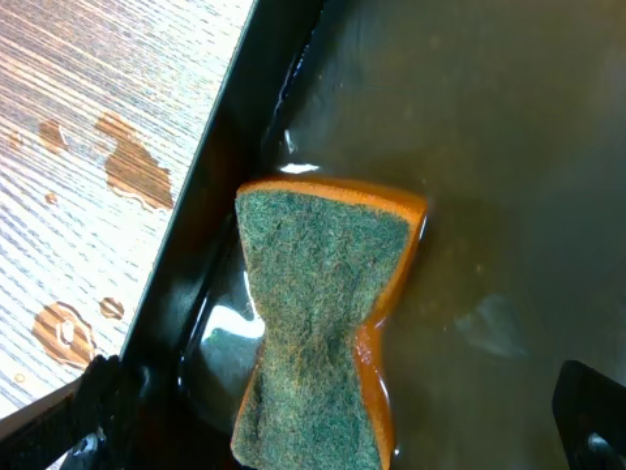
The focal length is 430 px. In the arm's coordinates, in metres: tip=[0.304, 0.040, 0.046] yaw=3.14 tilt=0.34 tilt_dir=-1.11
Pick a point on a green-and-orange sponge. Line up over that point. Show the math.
Green-and-orange sponge: pixel (325, 313)
Where the gripper would land: (366, 309)
Error right in the image: about -0.008 m
Error up in the image: about 0.008 m
Image right, in the arm's axes = (cos(yaw), sin(yaw)) = (cos(3.14), sin(3.14)) = (-1.000, 0.002)
Image up, in the arm's axes = (-sin(yaw), cos(yaw)) = (-0.002, -1.000)
Move = error right * image right + error up * image up = -0.008 * (-1.000, 0.002) + 0.008 * (-0.002, -1.000) = (0.008, -0.008) m
New position = tip + move = (0.304, 0.040) + (0.008, -0.008) = (0.312, 0.032) m
Distance to move = sqrt(0.008^2 + (-0.008)^2) = 0.011 m
Already lined up (within 0.02 m)? 0.011 < 0.02, so yes
